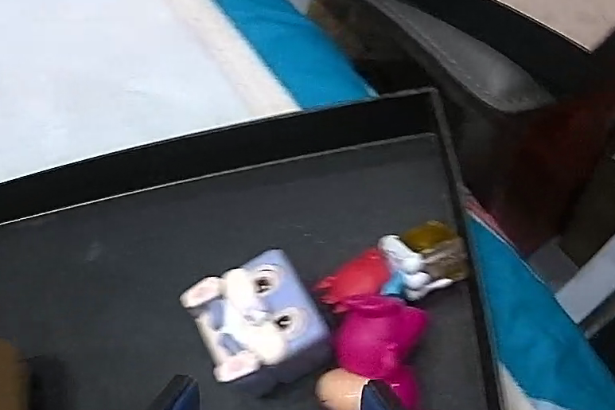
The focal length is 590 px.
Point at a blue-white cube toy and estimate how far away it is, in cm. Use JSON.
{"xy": [263, 332], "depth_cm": 22.9}
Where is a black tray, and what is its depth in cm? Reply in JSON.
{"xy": [73, 263], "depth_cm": 31.4}
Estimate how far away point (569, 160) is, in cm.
53.7
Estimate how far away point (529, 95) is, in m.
0.313
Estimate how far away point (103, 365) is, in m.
0.285
